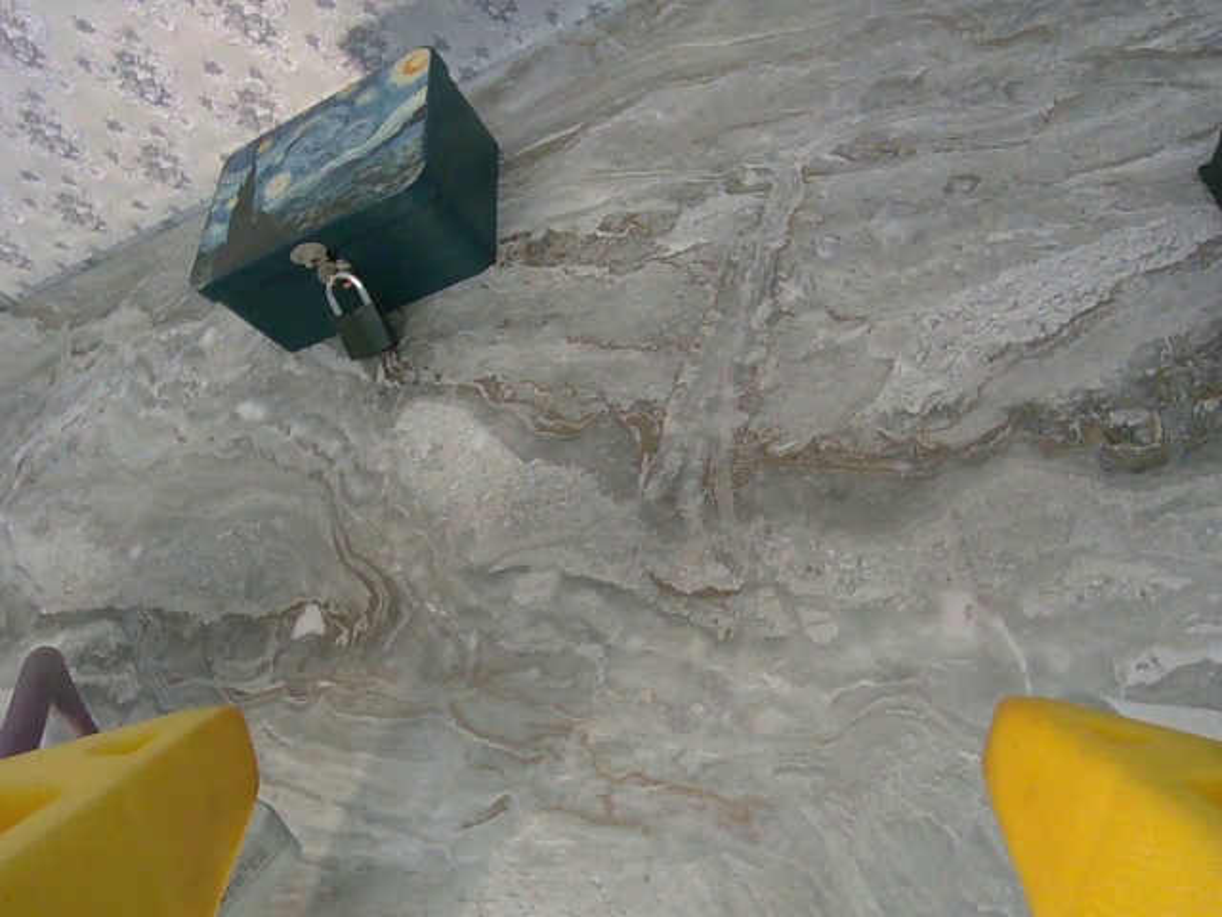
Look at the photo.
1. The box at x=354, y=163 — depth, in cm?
42.2cm
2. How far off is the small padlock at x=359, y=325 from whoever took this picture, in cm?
44.0cm
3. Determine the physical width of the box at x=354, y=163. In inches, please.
8.0in
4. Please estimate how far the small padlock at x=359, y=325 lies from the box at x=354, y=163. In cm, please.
9.1cm
